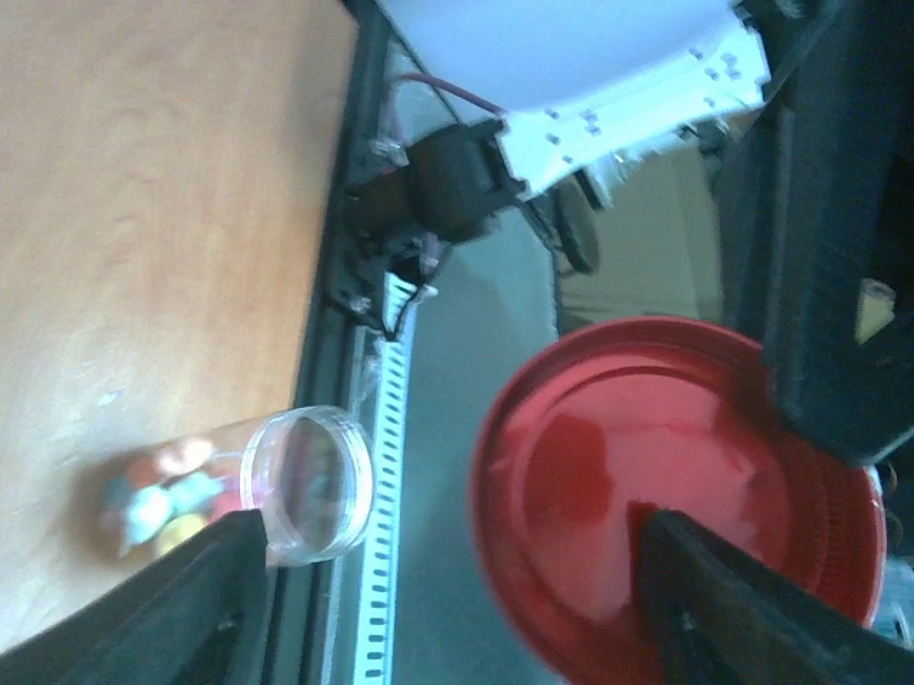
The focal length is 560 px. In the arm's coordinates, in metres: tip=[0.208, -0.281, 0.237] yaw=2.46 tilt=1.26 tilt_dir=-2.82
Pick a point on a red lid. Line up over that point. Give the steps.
Red lid: pixel (636, 414)
Going straight down, the gripper lands at: (456, 546)
Error right in the image ~ 0.015 m
Error up in the image ~ 0.023 m
Image right, in the arm's axes = (cos(yaw), sin(yaw)) = (cos(2.46), sin(2.46)) = (-0.777, 0.630)
Image up, in the arm's axes = (-sin(yaw), cos(yaw)) = (-0.630, -0.777)
Move = error right * image right + error up * image up = 0.015 * (-0.777, 0.630) + 0.023 * (-0.630, -0.777) = (-0.026, -0.008) m
Goal = tip + move = (0.208, -0.281) + (-0.026, -0.008) = (0.182, -0.289) m
Distance to move = sqrt((-0.026)**2 + (-0.008)**2) = 0.027 m
Lined up before moving (within 0.02 m)? 0.027 >= 0.02, so no
